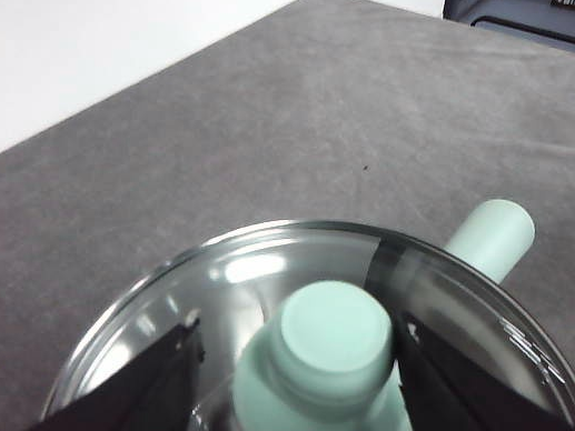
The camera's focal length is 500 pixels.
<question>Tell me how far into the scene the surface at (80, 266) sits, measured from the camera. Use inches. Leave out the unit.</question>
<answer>14.8</answer>
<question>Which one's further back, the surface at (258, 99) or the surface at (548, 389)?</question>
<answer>surface at (258, 99)</answer>
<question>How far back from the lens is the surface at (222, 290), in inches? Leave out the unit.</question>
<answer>7.6</answer>
